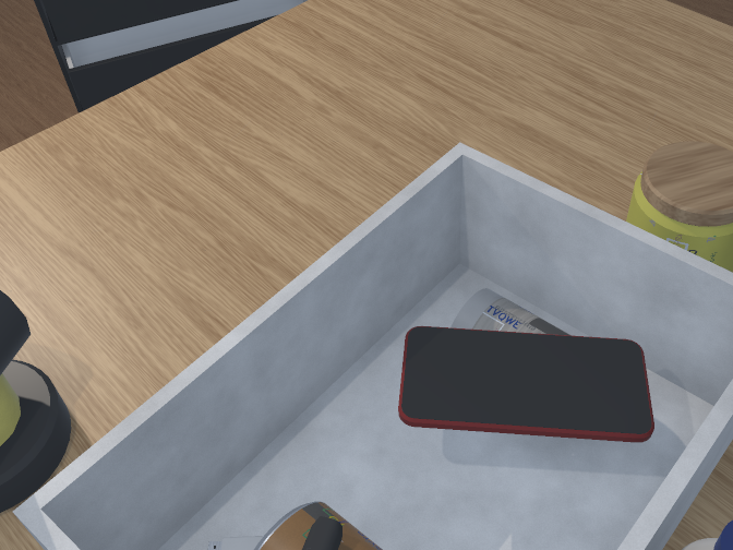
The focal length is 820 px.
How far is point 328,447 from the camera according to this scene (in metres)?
0.574

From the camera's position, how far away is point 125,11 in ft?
5.093

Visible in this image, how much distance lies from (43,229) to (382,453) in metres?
0.390

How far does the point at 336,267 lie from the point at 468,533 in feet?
0.629

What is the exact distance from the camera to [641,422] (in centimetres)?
49.4

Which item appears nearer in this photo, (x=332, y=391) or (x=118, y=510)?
(x=118, y=510)

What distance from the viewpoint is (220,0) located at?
160.9 cm

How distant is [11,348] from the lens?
53.2 cm

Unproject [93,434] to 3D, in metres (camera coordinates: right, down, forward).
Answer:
(-0.197, 0.115, 0.598)

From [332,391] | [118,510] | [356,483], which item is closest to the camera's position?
[118,510]

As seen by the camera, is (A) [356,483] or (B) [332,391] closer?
(A) [356,483]

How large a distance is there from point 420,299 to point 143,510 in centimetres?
26.8

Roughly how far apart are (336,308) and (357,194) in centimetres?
21.6

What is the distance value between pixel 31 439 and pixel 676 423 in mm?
443

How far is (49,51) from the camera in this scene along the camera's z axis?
2.424 meters

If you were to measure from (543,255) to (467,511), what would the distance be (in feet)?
0.639

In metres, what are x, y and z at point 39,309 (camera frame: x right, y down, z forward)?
(-0.268, 0.028, 0.685)

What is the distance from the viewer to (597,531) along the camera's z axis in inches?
20.38

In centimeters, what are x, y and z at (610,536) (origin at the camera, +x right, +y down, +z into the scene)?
(15.6, 16.7, 51.5)

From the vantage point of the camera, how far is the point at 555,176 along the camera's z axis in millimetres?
756

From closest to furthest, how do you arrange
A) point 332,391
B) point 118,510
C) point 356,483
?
point 118,510 < point 356,483 < point 332,391

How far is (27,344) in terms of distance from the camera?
2.167 feet
